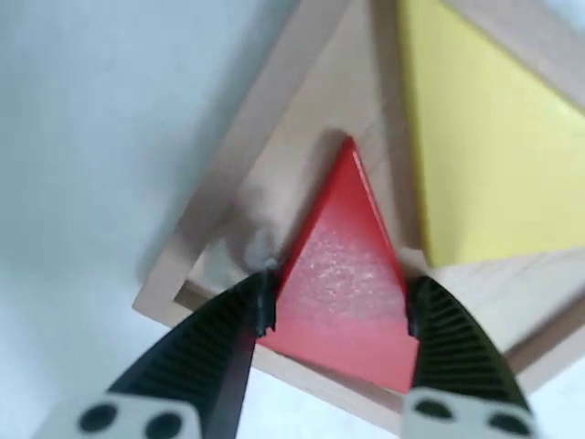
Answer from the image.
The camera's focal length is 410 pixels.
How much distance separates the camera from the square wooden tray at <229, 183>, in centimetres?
Approx. 11.9 centimetres
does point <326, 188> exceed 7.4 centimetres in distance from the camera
Yes
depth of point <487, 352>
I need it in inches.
Approx. 3.6 inches
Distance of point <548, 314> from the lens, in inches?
Approx. 5.6 inches
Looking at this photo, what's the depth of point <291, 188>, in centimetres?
Approx. 12.4 centimetres
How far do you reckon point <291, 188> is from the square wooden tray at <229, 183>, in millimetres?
Approx. 18 millimetres
